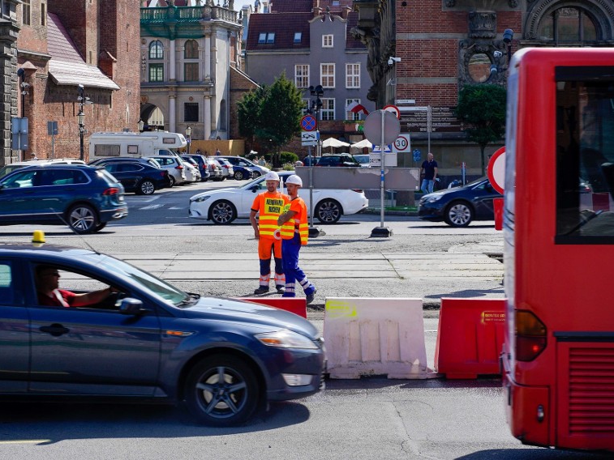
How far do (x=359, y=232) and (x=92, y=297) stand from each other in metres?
16.2

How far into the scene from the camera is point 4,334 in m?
7.41

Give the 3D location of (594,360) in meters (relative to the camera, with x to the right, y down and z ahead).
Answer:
(1.63, 0.74, 5.84)

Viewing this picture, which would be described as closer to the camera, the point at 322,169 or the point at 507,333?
the point at 507,333

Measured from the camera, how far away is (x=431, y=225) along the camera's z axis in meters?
26.6

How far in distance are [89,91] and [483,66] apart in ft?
117

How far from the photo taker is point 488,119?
117ft

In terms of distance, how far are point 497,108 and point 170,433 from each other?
96.7 feet

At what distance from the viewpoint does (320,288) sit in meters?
14.8

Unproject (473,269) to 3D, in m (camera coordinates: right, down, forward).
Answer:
(2.72, 0.64, 16.85)

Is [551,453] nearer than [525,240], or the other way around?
[525,240]

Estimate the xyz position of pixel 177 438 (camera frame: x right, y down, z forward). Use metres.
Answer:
(-0.92, 1.48, 7.28)

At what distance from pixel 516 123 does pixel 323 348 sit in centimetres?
278

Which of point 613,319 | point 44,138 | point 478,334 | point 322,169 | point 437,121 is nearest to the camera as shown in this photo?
point 613,319

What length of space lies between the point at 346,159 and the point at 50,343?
168 feet

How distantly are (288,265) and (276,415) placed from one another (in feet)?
16.6

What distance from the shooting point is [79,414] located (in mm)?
8028

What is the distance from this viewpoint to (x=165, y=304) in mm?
7615

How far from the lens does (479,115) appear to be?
35606 millimetres

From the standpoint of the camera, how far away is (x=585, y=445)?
5823mm

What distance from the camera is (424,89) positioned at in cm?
3813

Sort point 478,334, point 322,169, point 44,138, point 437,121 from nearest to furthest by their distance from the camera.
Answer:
1. point 478,334
2. point 322,169
3. point 437,121
4. point 44,138

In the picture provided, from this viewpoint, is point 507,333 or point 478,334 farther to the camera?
point 478,334
